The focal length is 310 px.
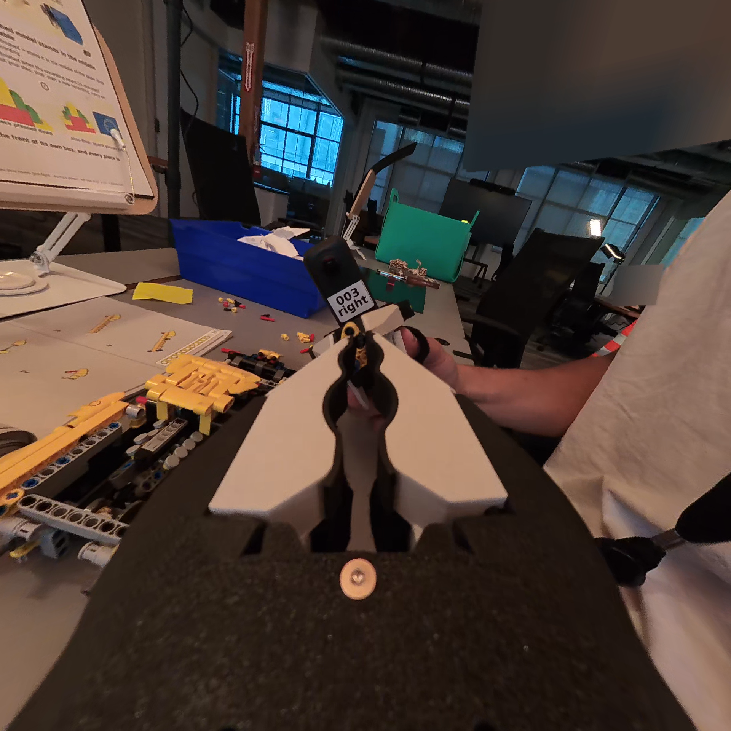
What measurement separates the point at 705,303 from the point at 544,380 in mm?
141

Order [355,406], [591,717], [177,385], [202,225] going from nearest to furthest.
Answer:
[591,717] → [177,385] → [355,406] → [202,225]

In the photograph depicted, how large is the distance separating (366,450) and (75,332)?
0.35 meters

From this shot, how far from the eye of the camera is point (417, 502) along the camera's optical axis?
0.07 metres

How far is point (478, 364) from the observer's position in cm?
124.8

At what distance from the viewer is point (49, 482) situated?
0.16 m

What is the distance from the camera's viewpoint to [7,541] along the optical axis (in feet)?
0.47

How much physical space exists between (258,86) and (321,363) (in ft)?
16.48

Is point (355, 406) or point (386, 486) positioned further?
point (355, 406)

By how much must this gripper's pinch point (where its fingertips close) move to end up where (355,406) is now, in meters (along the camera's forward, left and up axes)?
(0.114, 0.008, -0.050)

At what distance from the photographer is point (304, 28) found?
14.327 feet

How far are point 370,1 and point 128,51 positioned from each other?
3012mm

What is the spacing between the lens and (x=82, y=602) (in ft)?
0.50

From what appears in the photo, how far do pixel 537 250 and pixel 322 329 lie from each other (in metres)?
1.19

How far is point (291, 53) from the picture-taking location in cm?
450.8

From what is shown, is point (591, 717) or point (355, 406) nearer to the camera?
point (591, 717)

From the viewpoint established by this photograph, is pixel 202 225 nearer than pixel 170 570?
No

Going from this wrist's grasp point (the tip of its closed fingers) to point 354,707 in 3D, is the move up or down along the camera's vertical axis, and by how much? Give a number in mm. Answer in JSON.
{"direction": "down", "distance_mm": 57}

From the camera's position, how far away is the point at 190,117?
1152mm

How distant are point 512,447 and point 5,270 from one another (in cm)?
65.1

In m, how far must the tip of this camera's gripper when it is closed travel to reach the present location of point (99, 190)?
0.44

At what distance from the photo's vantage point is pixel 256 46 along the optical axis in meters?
3.43

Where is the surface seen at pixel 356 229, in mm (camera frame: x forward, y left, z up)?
(3567, 100, 1579)

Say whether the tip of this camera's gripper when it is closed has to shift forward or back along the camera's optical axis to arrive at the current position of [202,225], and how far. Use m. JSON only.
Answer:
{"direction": "forward", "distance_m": 0.461}

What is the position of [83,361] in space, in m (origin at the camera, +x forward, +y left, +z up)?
(0.304, 0.280, 0.004)

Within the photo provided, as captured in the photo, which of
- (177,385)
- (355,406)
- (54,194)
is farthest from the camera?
(54,194)

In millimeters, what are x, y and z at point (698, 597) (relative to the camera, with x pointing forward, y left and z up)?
(183, -199, -139)
